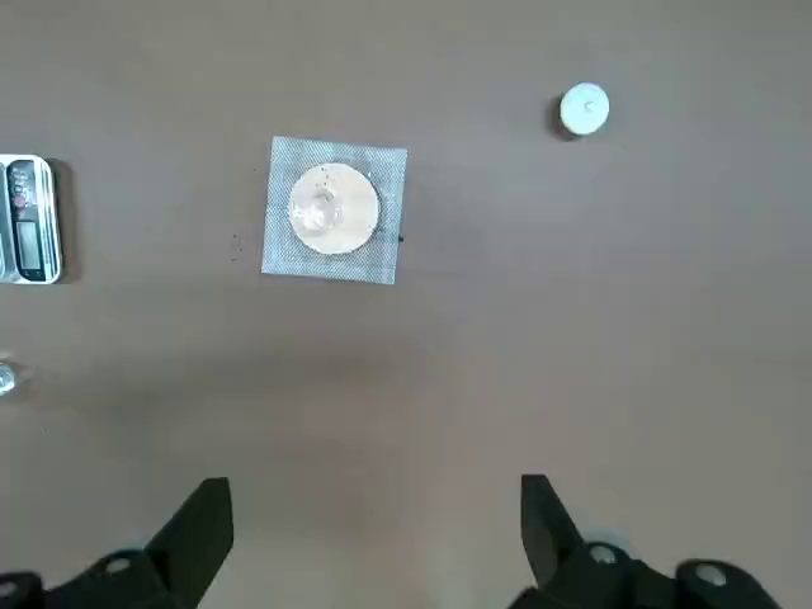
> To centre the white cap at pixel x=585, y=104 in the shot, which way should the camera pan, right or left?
Right
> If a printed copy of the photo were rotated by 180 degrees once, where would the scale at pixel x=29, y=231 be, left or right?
Right
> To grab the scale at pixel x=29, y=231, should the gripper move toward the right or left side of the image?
Left
